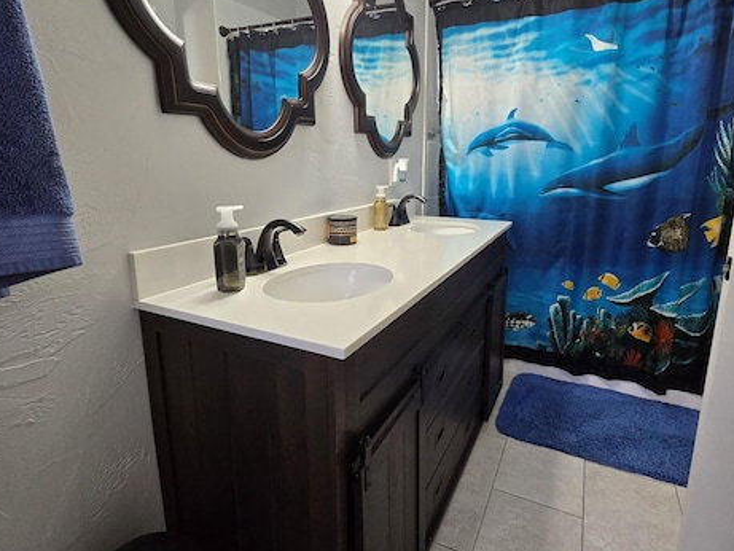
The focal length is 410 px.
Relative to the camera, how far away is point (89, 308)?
808mm

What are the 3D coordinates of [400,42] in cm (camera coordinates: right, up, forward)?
(15, 105, 176)

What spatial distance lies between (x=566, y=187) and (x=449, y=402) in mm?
1275

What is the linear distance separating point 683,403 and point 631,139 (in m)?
1.30

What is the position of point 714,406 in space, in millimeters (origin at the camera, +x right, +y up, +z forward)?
(876, -327, 1022)

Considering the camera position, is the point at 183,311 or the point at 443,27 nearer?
the point at 183,311

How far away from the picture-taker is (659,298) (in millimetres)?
1920

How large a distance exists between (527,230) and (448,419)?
118 centimetres

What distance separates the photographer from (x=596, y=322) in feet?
6.79

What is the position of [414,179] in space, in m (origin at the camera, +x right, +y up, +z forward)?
(0.25, 0.51, 2.09)

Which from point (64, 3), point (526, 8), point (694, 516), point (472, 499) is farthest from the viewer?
point (526, 8)

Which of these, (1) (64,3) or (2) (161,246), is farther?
(2) (161,246)

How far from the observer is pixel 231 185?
3.43ft

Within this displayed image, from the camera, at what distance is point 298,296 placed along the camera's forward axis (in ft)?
3.74

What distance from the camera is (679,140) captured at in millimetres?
1705

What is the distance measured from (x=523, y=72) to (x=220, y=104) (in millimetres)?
1569

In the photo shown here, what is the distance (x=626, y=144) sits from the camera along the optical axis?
180 centimetres

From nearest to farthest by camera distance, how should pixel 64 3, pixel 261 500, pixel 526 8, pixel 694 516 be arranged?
pixel 64 3 < pixel 261 500 < pixel 694 516 < pixel 526 8

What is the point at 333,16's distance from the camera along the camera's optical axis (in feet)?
4.33

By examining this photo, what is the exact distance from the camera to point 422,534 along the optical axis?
1.15 m

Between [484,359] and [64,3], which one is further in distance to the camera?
[484,359]

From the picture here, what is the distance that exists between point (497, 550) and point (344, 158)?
138cm

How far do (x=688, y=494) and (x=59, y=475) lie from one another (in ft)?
4.85
